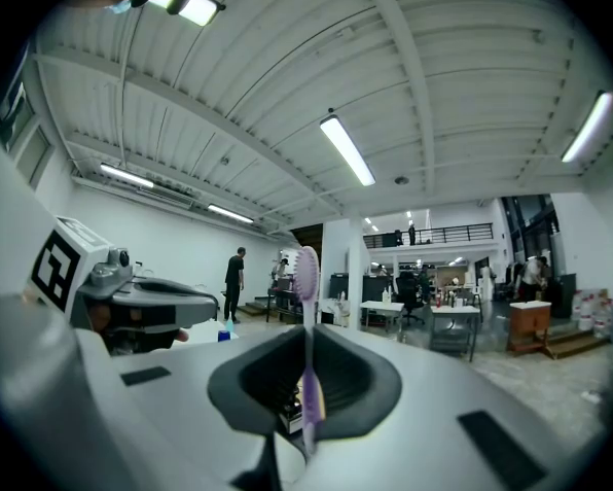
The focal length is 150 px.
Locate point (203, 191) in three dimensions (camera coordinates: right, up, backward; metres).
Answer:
(-2.109, 1.088, -2.763)

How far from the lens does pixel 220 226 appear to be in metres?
4.432

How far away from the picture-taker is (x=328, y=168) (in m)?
2.307

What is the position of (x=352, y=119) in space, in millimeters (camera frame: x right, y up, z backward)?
(499, 1399, -1414)

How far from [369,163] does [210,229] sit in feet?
14.499

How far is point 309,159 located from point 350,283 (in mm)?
2372

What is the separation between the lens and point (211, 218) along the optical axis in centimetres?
397.3

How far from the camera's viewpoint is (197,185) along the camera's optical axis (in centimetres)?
264.4

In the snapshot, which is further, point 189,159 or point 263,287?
point 263,287

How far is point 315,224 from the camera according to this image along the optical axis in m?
4.386

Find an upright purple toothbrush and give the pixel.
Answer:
(308, 340)

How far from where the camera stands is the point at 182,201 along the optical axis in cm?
310.6

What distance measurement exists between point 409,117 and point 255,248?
519.8 cm

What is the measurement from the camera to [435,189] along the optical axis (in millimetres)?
2316

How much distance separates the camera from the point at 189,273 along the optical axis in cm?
369.2

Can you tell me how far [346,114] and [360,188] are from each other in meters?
1.571

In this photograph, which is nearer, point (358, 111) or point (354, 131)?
point (358, 111)

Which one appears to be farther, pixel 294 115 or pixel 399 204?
pixel 399 204
